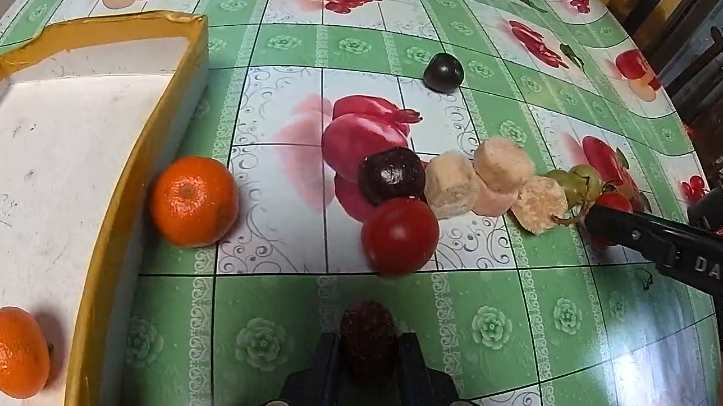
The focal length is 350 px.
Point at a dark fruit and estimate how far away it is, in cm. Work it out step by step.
Pixel: (395, 171)
Opposite edges: (358, 181), (424, 169)
Apparent span = √((424 - 358)² + (181 - 169)²) = 67 px
True span ≈ 2.9 cm
Depth = focal length · true span / apparent span = 350 · 2.9 / 67 = 15.1 cm
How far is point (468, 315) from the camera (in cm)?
14.7
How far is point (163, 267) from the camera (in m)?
0.126
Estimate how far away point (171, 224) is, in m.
0.111
